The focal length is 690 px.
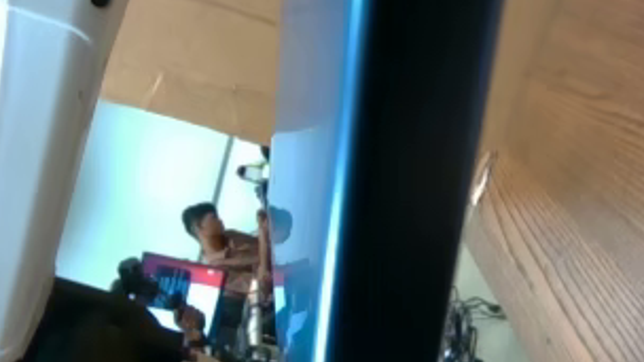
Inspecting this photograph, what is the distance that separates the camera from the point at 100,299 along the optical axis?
1.142 ft

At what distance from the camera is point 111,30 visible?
0.759 feet

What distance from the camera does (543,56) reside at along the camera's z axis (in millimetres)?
848

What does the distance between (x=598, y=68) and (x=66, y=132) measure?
0.608 metres

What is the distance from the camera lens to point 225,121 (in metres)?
0.866

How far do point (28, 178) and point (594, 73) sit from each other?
2.035 feet

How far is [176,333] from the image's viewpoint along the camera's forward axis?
14.36 inches

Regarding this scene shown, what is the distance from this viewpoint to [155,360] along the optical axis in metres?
0.343

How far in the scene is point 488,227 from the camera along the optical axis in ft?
2.831

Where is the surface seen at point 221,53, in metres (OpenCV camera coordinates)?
(-0.120, -0.151, 0.844)

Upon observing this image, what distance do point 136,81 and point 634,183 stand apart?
56.8 centimetres

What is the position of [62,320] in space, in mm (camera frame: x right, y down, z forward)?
(-124, 68, 328)

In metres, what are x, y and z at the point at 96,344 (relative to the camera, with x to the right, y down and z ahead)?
(-0.108, 0.078, 0.326)

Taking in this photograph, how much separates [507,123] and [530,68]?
0.074 metres

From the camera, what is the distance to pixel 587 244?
2.106 feet

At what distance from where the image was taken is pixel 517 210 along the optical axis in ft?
2.618

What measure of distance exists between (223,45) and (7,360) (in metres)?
0.606
